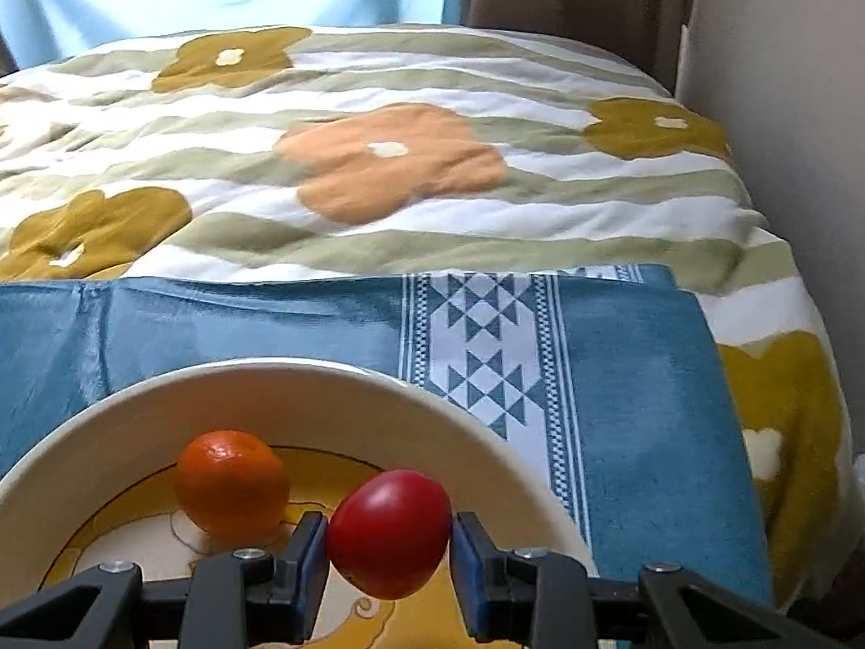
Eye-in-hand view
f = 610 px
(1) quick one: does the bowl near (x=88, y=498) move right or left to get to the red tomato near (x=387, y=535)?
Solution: Right.
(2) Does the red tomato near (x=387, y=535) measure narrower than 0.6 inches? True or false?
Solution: False.
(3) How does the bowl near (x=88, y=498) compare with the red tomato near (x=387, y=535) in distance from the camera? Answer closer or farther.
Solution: Farther.
